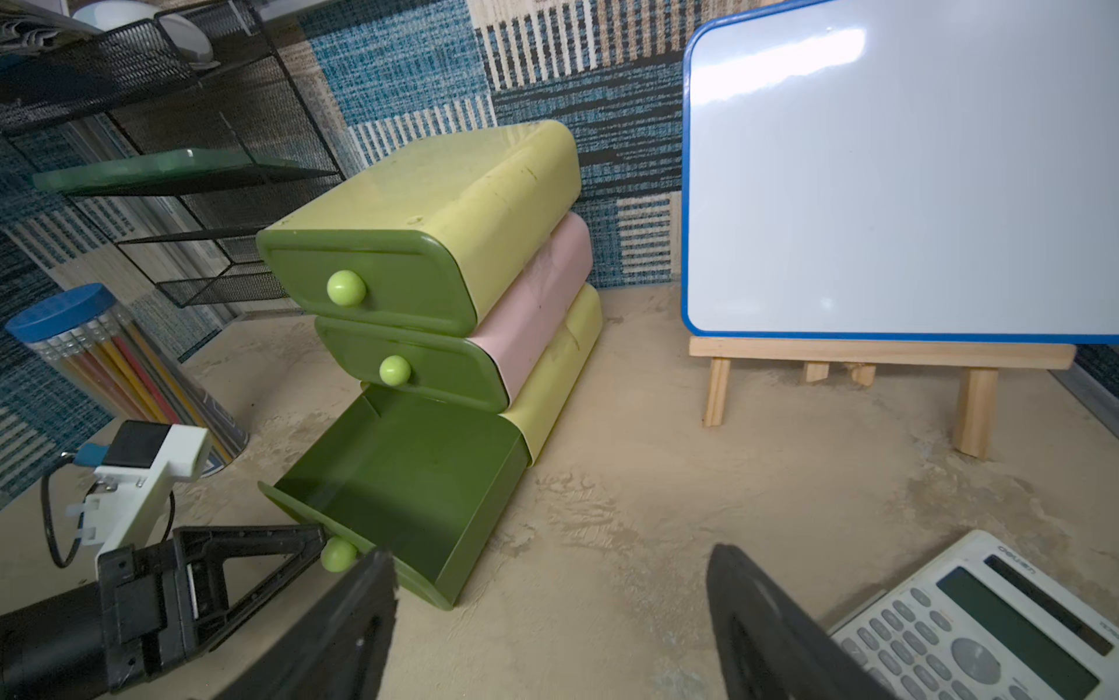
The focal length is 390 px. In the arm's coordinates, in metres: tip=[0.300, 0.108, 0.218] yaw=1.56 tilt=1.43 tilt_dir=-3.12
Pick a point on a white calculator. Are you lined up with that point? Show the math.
White calculator: at (993, 632)
Where the gripper would land, going straight down: below the picture
Gap right in the picture ~ 0.208 m
Gap up in the picture ~ 0.046 m
Picture right, in the arm's axes = (cos(yaw), sin(yaw)) = (cos(1.56), sin(1.56)) = (0.011, 1.000)
Picture up, in the arm's axes = (-sin(yaw), cos(yaw)) = (-1.000, 0.011)
Move = gap right * picture right + gap up * picture up = 0.208 * (0.011, 1.000) + 0.046 * (-1.000, 0.011) = (-0.044, 0.209) m
New position = tip + move = (0.300, 0.108) + (-0.044, 0.209) = (0.256, 0.317) m
Distance to move = sqrt((-0.044)**2 + 0.209**2) = 0.214 m
Lined up (within 0.02 m)? 0.214 >= 0.02, so no
